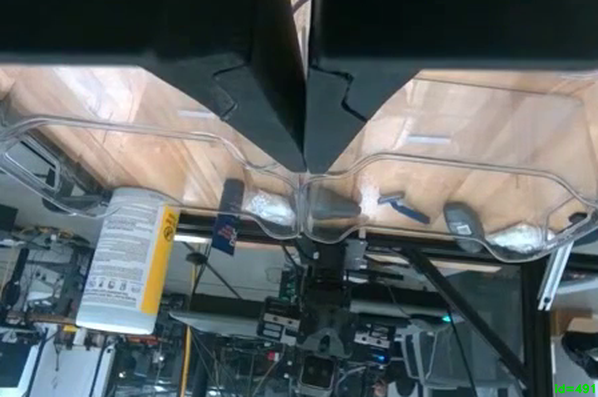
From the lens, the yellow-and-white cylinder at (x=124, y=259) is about 63.2 centimeters away.
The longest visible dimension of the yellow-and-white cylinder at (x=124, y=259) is 21.4 centimeters.
